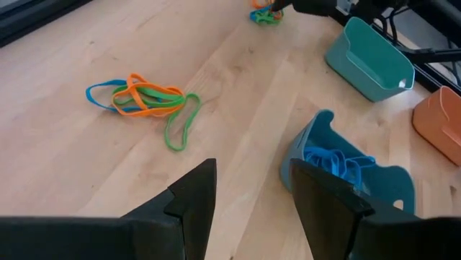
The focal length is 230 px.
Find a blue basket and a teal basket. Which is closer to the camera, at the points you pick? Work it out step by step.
Blue basket: at (386, 180), depth ≈ 30.3 cm
Teal basket: at (364, 58), depth ≈ 47.2 cm
Compare the depths: 30.3 < 47.2
Closer to the camera: blue basket
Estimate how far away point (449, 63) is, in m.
0.672
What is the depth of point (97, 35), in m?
0.273
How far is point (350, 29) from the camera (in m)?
0.450
